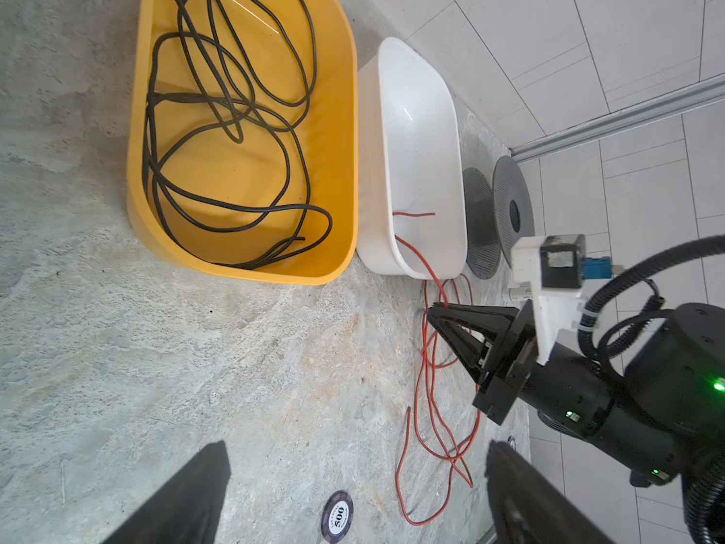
Q1. Work out how far left or right the yellow bin near (225, 171) is from the claw.
A) right by 10 cm B) left by 10 cm
A1. B

Q2. Along the hand's own axes, what displacement gets it to the white bin near (410, 148)?
A) right by 8 cm, then down by 3 cm, then forward by 43 cm B) left by 8 cm, then down by 3 cm, then forward by 43 cm C) right by 8 cm, then up by 3 cm, then forward by 43 cm D) left by 8 cm, then up by 3 cm, then forward by 43 cm
A2. C

Q3. The yellow bin near (225, 171) — depth?
A) 13 cm B) 26 cm
A3. B

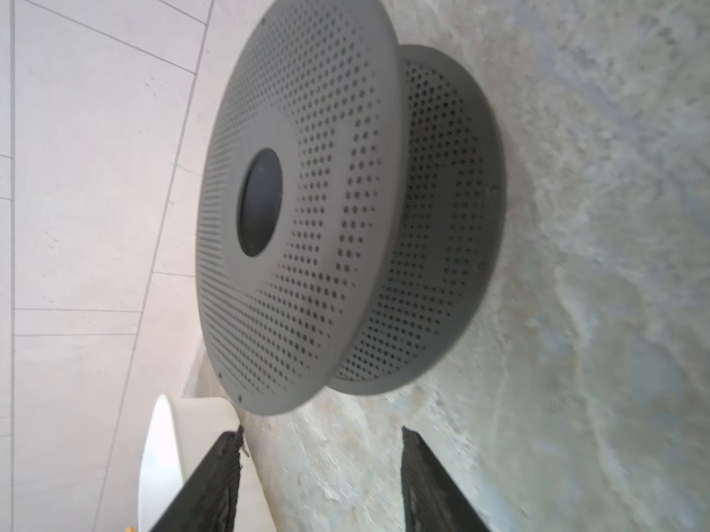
Q4. Work out how far left or right the dark perforated spool near (430, 293) is from the claw.
A) right by 6 cm B) left by 6 cm
A4. A

Q5. The dark perforated spool near (430, 293) — depth?
A) 16 cm B) 9 cm
A5. A

